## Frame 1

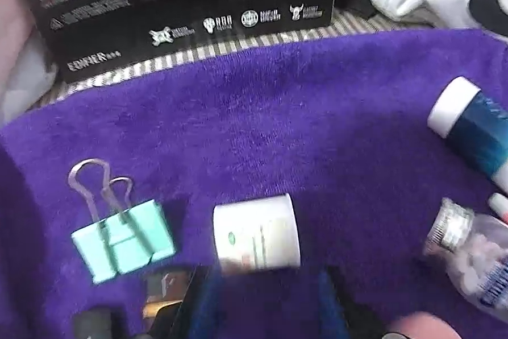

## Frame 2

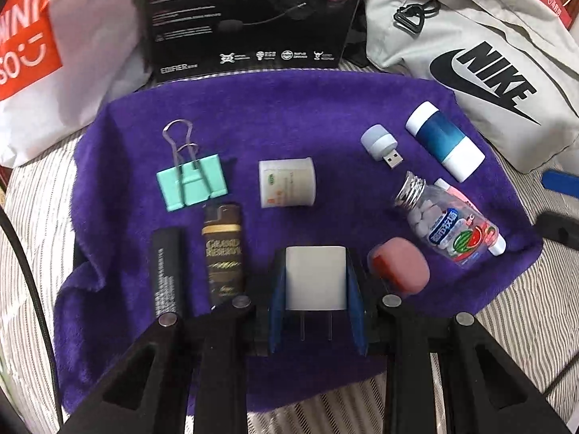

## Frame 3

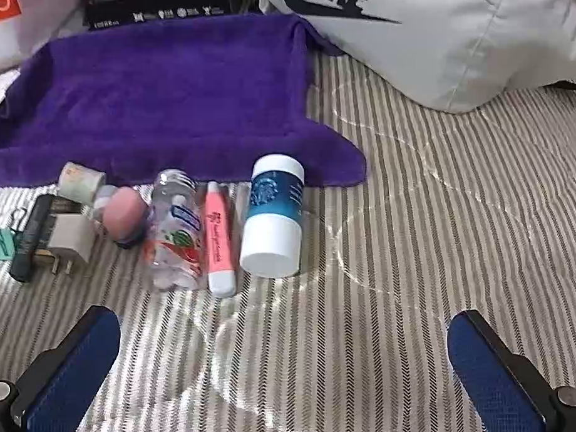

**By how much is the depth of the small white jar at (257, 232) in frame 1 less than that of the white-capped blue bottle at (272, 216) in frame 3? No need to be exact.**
10 cm

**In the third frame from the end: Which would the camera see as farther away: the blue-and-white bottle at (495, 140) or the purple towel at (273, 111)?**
The purple towel

